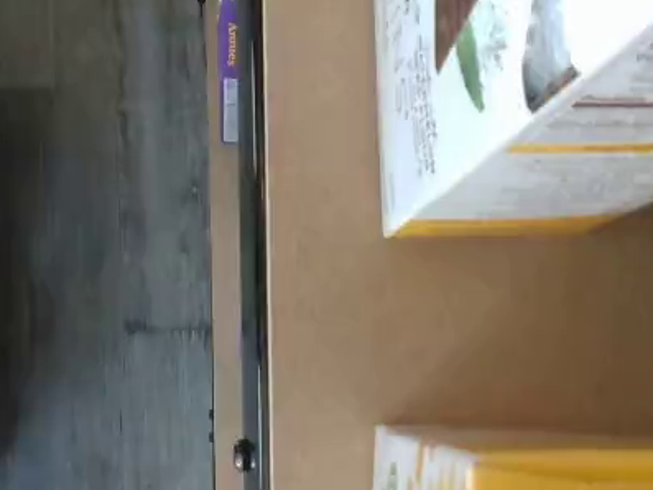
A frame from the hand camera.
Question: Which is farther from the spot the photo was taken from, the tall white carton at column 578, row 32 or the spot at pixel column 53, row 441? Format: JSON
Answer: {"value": "spot at pixel column 53, row 441"}

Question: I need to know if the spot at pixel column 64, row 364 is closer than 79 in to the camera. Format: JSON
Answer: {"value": true}

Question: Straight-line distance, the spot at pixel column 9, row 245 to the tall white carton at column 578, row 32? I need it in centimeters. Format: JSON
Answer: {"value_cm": 90}

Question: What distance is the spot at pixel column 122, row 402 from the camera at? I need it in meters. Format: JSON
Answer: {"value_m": 0.94}

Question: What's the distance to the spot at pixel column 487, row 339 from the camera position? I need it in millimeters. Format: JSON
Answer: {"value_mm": 251}

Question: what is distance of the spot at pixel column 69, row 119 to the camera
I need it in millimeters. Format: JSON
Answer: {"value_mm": 980}

